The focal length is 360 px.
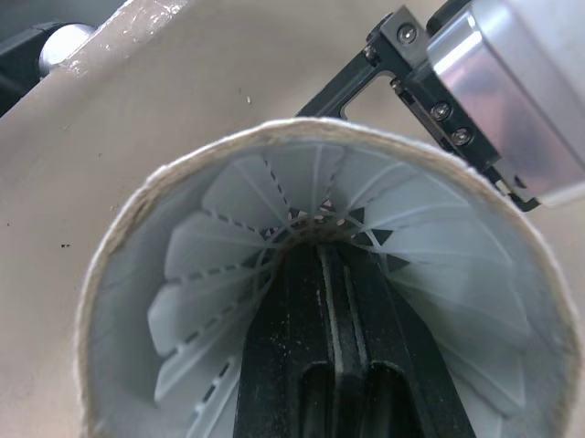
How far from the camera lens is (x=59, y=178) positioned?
0.19 m

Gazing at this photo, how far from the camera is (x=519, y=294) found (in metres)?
0.06

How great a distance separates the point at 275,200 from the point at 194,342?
33 mm

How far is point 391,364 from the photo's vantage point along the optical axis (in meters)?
0.06

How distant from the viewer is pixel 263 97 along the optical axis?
0.679 ft

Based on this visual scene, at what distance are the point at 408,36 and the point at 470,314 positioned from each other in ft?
0.26

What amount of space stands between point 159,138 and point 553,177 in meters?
0.18

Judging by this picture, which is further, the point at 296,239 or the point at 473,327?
the point at 296,239

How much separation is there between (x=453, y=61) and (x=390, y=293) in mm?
45

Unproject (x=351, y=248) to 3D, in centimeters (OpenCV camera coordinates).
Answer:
(1.2, 0.6, 7.4)

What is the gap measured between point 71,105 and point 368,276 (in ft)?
0.66

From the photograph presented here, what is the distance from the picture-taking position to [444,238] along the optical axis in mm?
69

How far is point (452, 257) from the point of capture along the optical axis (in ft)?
0.23

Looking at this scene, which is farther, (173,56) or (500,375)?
(173,56)

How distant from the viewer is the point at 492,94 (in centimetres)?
6.7

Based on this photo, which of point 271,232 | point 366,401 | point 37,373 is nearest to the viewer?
point 366,401

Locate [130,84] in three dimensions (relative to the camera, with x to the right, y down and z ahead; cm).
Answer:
(-9.2, -7.6, 20.2)

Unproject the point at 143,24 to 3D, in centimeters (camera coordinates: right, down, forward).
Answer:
(-8.8, -11.5, 21.0)

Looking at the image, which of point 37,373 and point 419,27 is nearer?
point 419,27

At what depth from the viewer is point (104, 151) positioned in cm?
19.3

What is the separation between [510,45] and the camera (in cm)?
6.1

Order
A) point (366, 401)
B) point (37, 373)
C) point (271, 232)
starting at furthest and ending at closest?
point (37, 373) > point (271, 232) > point (366, 401)

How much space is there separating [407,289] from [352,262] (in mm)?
24
